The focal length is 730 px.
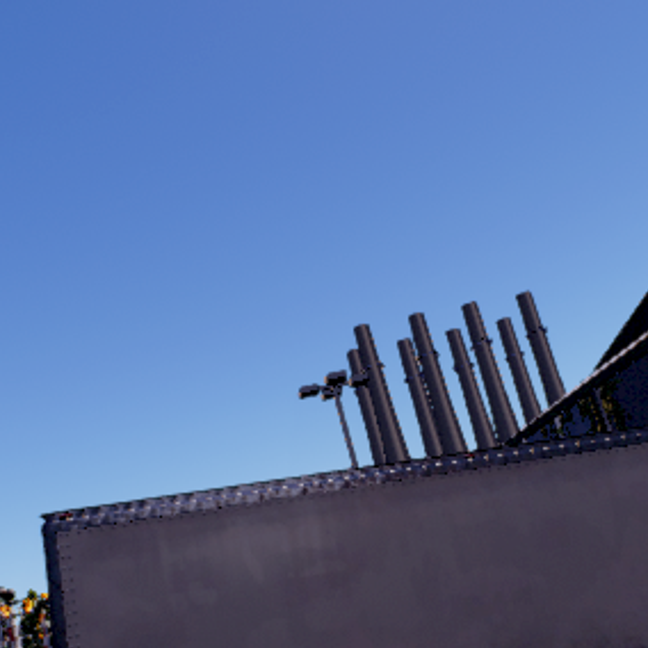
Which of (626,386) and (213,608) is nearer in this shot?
(213,608)

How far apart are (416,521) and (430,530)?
192 millimetres

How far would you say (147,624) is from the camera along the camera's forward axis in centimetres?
754

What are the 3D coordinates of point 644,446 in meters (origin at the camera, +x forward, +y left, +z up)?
(8.73, -4.05, -1.56)

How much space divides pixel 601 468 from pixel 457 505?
191cm

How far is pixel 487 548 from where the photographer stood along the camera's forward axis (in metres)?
8.09

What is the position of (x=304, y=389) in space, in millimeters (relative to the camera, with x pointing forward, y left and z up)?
(24982, 591, -2404)

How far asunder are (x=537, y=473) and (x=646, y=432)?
1615 millimetres

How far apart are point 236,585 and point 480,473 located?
3117 mm

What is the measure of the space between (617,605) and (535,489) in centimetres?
169

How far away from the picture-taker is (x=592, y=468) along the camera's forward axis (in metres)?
8.56

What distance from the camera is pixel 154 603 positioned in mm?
7625

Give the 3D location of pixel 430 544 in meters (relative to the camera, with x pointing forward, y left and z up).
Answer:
(8.07, -1.23, -2.58)

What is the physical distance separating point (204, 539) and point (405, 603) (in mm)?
2358

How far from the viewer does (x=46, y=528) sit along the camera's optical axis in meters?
7.87

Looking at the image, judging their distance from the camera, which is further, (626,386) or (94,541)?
(626,386)

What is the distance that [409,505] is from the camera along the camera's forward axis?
8228 mm

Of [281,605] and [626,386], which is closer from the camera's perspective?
[281,605]

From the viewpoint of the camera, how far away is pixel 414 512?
8200 mm

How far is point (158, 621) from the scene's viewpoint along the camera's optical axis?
7.55 m

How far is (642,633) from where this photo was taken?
7.81 meters
